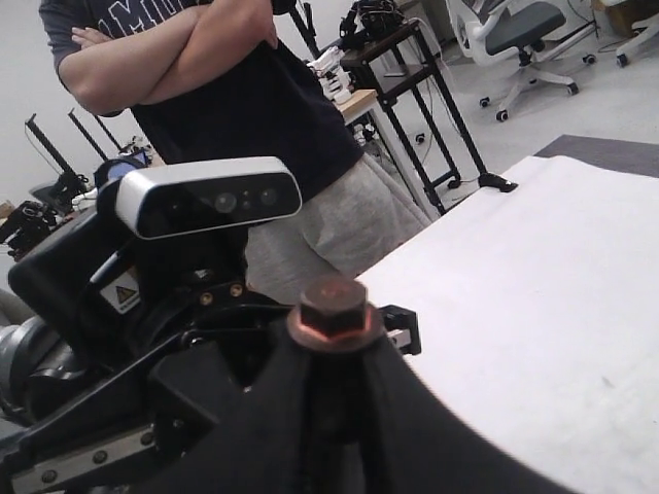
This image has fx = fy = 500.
the bolt located at column 333, row 304 breadth: 1.4 cm
the bolt located at column 333, row 304 camera depth: 10.1 cm
